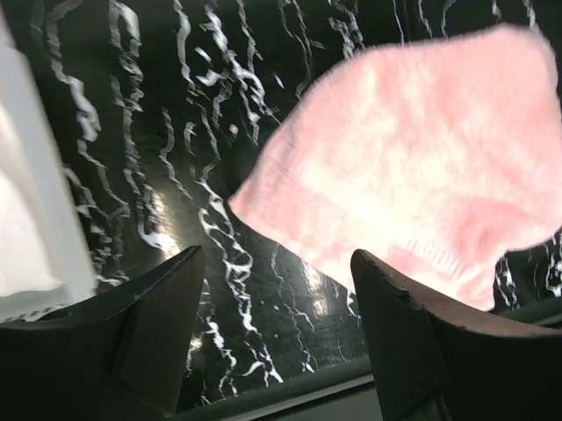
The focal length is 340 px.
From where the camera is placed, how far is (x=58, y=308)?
29.6cm

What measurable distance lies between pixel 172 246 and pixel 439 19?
12.99 inches

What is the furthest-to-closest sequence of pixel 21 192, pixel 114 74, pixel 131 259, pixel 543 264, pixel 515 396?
pixel 543 264 → pixel 131 259 → pixel 114 74 → pixel 21 192 → pixel 515 396

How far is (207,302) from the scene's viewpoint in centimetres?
32.8

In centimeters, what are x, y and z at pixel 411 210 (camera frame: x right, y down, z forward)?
(12.7, -0.3, 33.5)

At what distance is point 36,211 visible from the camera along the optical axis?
26.9 cm

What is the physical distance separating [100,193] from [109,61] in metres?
0.11

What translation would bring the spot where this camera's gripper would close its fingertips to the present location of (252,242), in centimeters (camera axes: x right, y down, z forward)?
(-2.6, 0.8, 17.7)

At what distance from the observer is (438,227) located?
33.8 cm

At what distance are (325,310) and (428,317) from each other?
282 millimetres

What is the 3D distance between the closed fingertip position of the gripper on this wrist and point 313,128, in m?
0.18

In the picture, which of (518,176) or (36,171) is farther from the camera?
(518,176)

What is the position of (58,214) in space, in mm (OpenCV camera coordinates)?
(-186, 1, 282)

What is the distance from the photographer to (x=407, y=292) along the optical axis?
0.10 metres

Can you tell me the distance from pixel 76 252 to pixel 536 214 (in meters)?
0.41

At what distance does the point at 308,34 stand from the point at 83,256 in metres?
0.28

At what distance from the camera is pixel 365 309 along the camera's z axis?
12.8cm

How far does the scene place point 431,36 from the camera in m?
0.32

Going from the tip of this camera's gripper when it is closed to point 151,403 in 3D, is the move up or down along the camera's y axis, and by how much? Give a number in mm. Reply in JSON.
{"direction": "down", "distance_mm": 32}

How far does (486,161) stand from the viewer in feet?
1.00

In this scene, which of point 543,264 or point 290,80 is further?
point 543,264

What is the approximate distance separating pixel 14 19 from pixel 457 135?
1.230ft

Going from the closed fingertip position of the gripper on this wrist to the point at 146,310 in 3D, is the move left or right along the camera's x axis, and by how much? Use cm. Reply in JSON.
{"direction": "left", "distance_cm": 3.3}

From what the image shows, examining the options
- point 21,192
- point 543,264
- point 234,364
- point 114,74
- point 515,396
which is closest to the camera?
point 515,396

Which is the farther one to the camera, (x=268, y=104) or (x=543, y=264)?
(x=543, y=264)

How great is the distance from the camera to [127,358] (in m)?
0.08

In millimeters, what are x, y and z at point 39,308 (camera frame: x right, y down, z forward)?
(-211, 82, 293)
